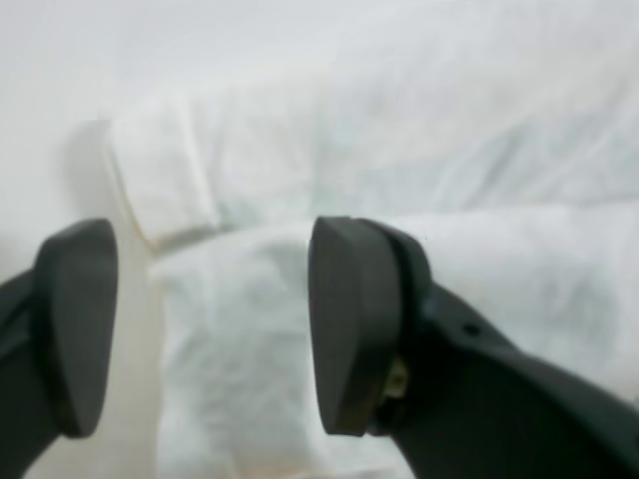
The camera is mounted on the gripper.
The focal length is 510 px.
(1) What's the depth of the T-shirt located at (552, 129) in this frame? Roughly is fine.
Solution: 0.14 m.
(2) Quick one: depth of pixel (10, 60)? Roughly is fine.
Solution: 0.15 m.
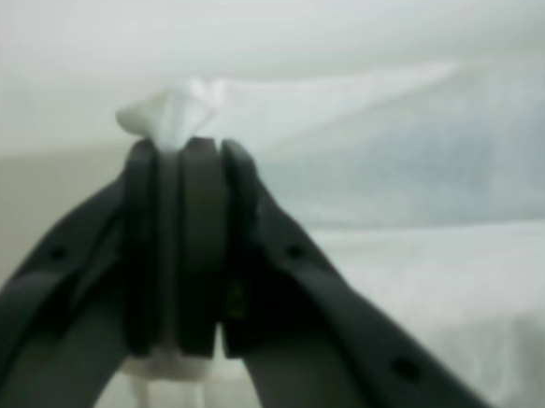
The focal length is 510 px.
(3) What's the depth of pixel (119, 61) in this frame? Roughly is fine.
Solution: 0.21 m.
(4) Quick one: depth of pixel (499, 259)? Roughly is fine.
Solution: 0.19 m.
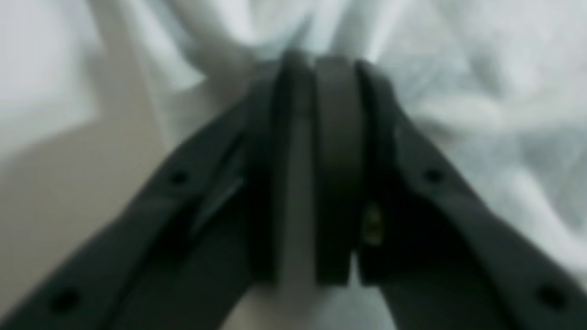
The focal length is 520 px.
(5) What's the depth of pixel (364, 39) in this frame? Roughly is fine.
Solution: 0.12 m.
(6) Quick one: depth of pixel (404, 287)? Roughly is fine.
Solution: 0.09 m.
